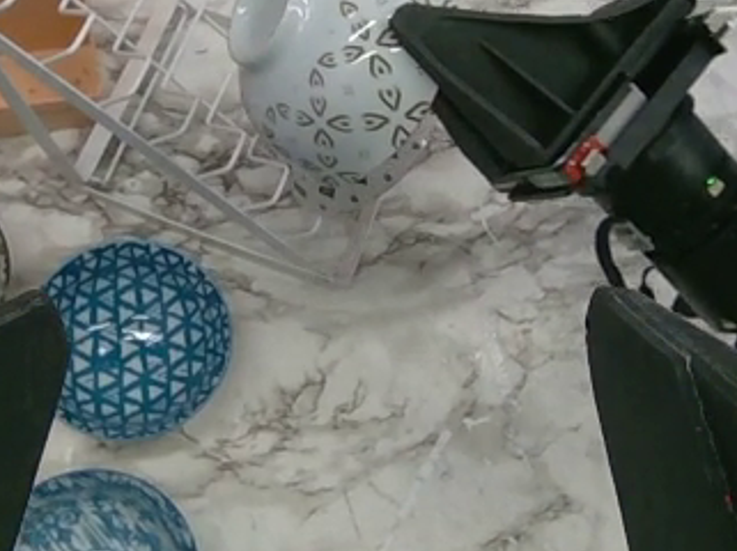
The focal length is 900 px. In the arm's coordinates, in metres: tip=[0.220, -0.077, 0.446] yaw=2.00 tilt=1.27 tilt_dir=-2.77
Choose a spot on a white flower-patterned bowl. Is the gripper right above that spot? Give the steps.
White flower-patterned bowl: at (338, 97)
Where the gripper would land: (223, 498)
Error right in the image: about 0.027 m
Error up in the image: about 0.132 m
Image right, in the arm's axes = (cos(yaw), sin(yaw)) = (cos(2.00), sin(2.00)) = (-0.416, 0.909)
Image up, in the arm's axes = (-sin(yaw), cos(yaw)) = (-0.909, -0.416)
Move = error right * image right + error up * image up = 0.027 * (-0.416, 0.909) + 0.132 * (-0.909, -0.416) = (-0.131, -0.030) m
Target = tip + move = (0.220, -0.077) + (-0.131, -0.030) = (0.089, -0.107) m
Length of the move = sqrt((-0.131)^2 + (-0.030)^2) = 0.134 m
Lined up (within 0.02 m)? 0.134 >= 0.02, so no
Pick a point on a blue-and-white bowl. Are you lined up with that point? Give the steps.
Blue-and-white bowl: at (148, 322)
Where the gripper would land: (223, 498)
Error right in the image: about -0.053 m
Error up in the image: about 0.102 m
Image right, in the arm's axes = (cos(yaw), sin(yaw)) = (cos(2.00), sin(2.00)) = (-0.416, 0.909)
Image up, in the arm's axes = (-sin(yaw), cos(yaw)) = (-0.909, -0.416)
Move = error right * image right + error up * image up = -0.053 * (-0.416, 0.909) + 0.102 * (-0.909, -0.416) = (-0.071, -0.091) m
Target = tip + move = (0.220, -0.077) + (-0.071, -0.091) = (0.149, -0.168) m
Length of the move = sqrt((-0.071)^2 + (-0.091)^2) = 0.115 m
Lined up (within 0.02 m)? 0.115 >= 0.02, so no
